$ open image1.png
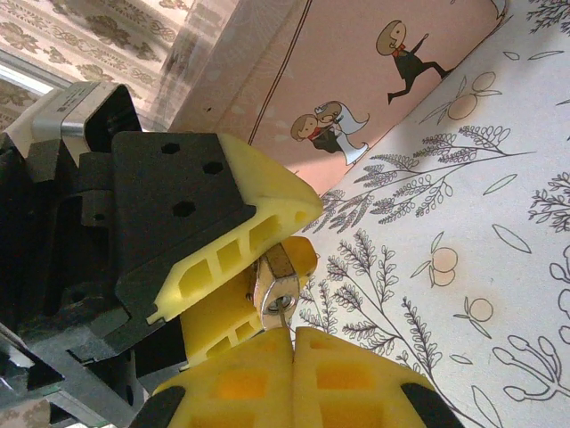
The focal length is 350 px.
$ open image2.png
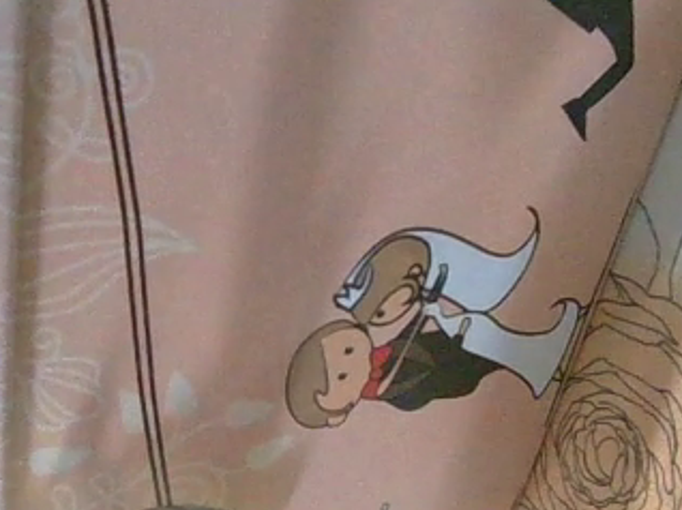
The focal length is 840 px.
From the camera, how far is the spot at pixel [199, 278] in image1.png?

~9cm

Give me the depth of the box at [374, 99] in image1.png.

~15cm

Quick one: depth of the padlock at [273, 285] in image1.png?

~10cm

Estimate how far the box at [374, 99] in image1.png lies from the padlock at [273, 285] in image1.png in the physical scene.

~9cm

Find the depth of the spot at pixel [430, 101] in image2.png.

~8cm

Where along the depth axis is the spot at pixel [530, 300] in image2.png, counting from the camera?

~10cm

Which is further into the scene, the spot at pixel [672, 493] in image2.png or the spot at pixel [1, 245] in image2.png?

The spot at pixel [672, 493] in image2.png

